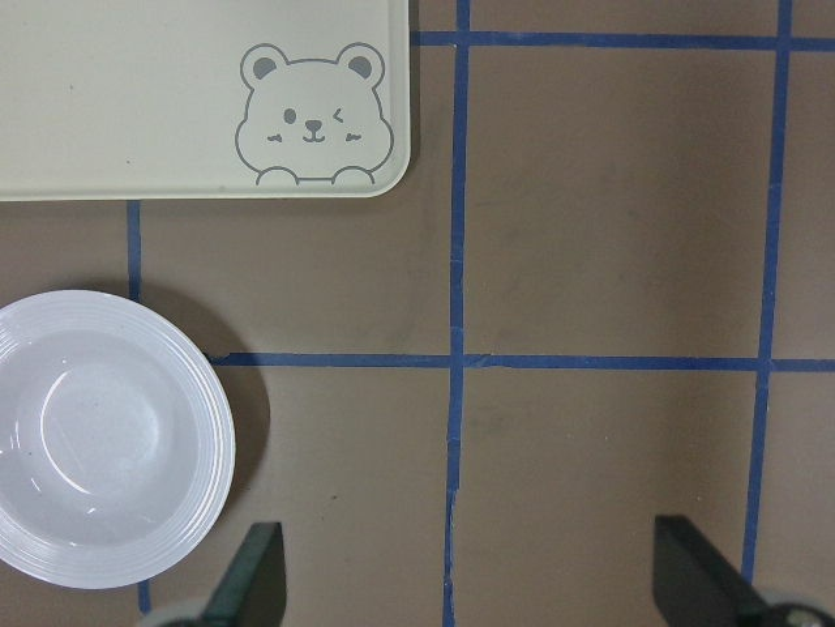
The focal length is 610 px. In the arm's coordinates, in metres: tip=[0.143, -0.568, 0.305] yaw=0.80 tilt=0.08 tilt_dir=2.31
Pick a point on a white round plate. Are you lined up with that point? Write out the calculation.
White round plate: pixel (118, 434)
Spot straight below the gripper: (435, 374)
Error right in the image ≈ -0.246 m
Error up in the image ≈ -0.040 m
Image right, in the arm's axes = (cos(yaw), sin(yaw)) = (cos(0.80), sin(0.80)) = (0.697, 0.717)
Image up, in the arm's axes = (-sin(yaw), cos(yaw)) = (-0.717, 0.697)
Move = error right * image right + error up * image up = -0.246 * (0.697, 0.717) + (-0.040) * (-0.717, 0.697) = (-0.143, -0.204) m
Goal = tip + move = (0.143, -0.568) + (-0.143, -0.204) = (0.000, -0.772) m
Distance to move = sqrt((-0.143)^2 + (-0.204)^2) = 0.249 m
Lined up (within 0.02 m)? 0.249 >= 0.02, so no
